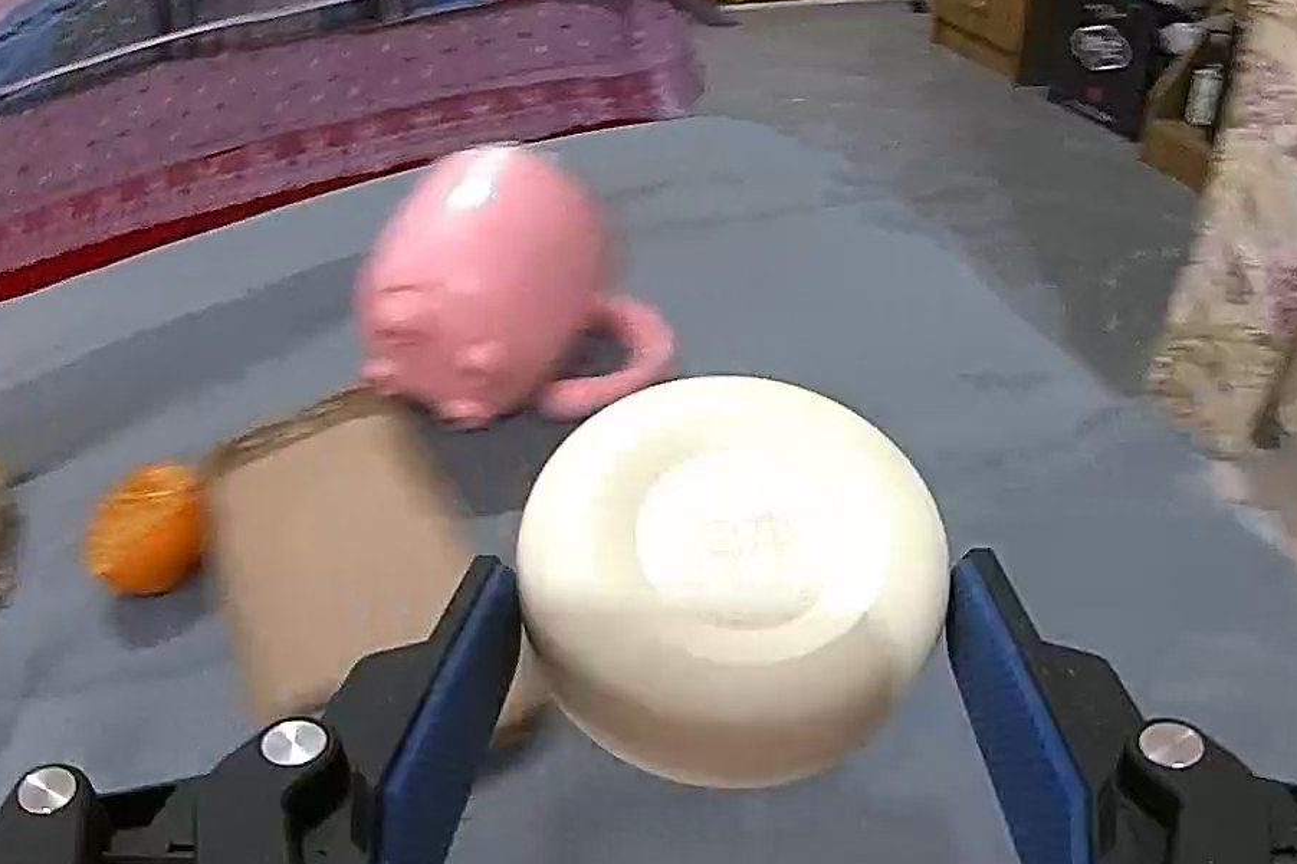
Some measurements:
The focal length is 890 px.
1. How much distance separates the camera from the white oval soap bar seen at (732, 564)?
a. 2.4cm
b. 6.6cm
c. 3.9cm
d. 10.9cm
d.
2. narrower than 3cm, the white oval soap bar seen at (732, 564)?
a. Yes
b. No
b.
